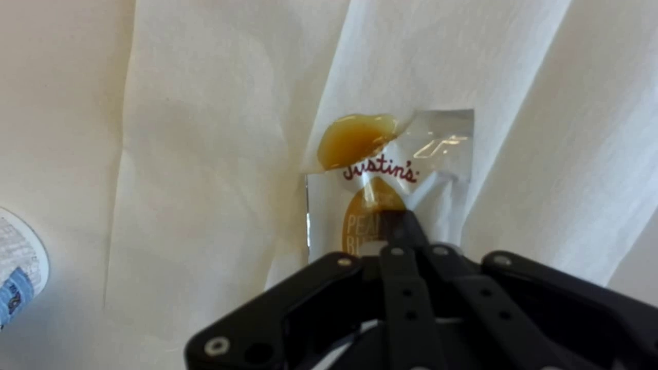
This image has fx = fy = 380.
What is the real-world size of the glossy amber pool seen at (x=355, y=138) at its longest? Answer: I'd guess 37mm.
Judging by the image, how wide do you think the glossy amber pool seen at (x=355, y=138) is? Answer: I'd estimate 20mm.
How far from the camera would you say the silvery-white rectangular foil sachet seen at (x=394, y=190) is? Answer: 158mm or so.
Distance, the creased white rectangular paper napkin seen at (x=205, y=169) to the silvery-white rectangular foil sachet seen at (x=394, y=190)? Answer: I get 85mm.
